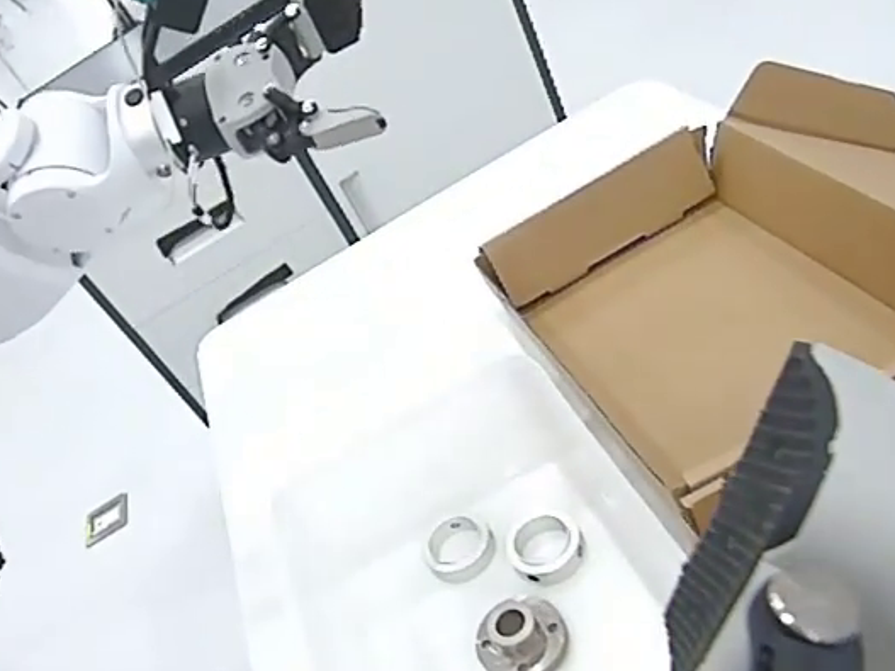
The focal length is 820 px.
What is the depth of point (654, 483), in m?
0.47
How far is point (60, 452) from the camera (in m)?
2.16
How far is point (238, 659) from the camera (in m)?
1.39
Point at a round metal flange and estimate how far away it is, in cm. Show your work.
Pixel: (525, 632)
Opposite edges: (476, 642), (569, 642)
Span in the image = 569 - 476 = 93 px
Actual span: about 5.5 cm
Depth = focal length * actual span / span in the image = 820 * 5.5 / 93 = 48.5 cm
